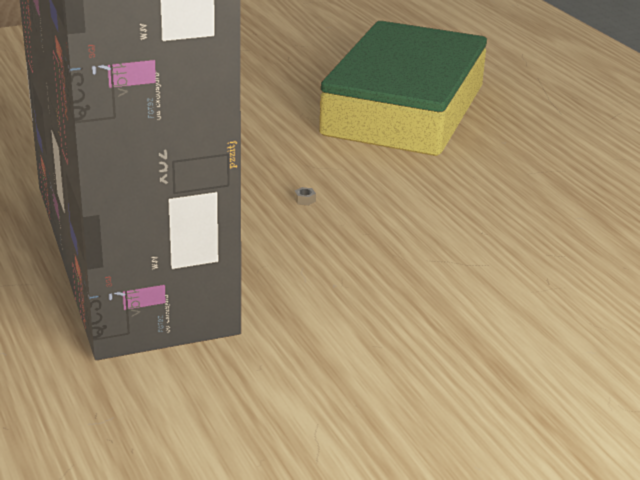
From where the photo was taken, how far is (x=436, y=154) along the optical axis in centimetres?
63.3

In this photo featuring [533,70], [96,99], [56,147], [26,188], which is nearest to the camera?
[96,99]

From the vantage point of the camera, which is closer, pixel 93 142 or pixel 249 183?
pixel 93 142

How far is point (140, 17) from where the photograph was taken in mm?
402

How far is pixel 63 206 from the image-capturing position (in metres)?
0.492

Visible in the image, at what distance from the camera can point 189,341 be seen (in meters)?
0.478

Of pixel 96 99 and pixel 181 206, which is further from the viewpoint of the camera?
pixel 181 206

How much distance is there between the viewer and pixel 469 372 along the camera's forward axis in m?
0.469

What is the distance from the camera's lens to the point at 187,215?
1.470 ft

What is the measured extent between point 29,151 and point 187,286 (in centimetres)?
20.2

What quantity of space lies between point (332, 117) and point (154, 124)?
0.231 m

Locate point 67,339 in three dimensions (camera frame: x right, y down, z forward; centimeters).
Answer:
(-10.4, 4.1, 48.0)

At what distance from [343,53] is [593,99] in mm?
164

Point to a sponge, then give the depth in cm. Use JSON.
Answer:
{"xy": [403, 87], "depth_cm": 63.4}

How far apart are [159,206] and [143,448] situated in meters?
0.091

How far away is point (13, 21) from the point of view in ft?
3.422

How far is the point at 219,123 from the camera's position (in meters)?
0.433

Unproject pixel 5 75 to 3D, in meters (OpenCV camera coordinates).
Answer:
(-0.193, -0.101, 0.712)
